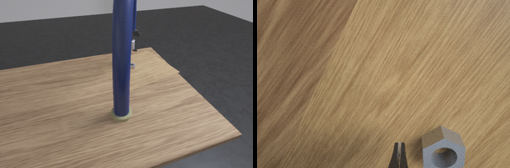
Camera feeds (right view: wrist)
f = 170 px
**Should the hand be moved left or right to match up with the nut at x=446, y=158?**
right

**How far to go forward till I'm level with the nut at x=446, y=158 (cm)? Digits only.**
3.1

